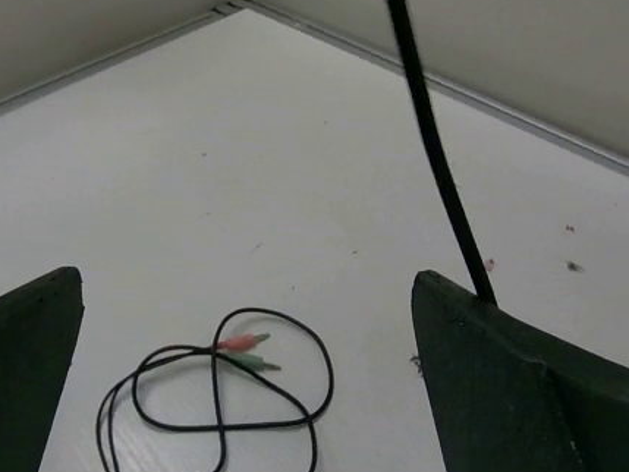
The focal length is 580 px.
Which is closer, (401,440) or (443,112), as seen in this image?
(401,440)

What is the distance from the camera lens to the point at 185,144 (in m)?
0.601

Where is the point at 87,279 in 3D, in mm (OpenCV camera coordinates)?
(-191, 36, 472)

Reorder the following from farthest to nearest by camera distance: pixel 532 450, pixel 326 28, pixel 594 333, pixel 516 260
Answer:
pixel 326 28 > pixel 516 260 > pixel 594 333 > pixel 532 450

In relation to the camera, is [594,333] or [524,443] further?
[594,333]

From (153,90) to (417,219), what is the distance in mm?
360

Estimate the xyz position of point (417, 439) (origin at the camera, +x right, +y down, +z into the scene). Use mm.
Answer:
(66, 132, 386)

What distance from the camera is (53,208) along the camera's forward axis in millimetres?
529

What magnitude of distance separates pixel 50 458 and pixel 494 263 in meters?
0.367

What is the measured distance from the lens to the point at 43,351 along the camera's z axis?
0.121 m

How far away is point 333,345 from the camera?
43.5cm

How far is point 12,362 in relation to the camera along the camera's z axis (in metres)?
0.106

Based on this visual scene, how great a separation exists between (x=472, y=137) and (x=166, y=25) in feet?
1.642

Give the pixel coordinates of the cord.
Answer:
(406, 66)

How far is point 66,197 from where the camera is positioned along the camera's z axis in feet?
1.777

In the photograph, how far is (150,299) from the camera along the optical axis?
0.459m

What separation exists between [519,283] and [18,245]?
43.1 centimetres

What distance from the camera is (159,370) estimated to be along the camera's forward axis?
41.5 centimetres
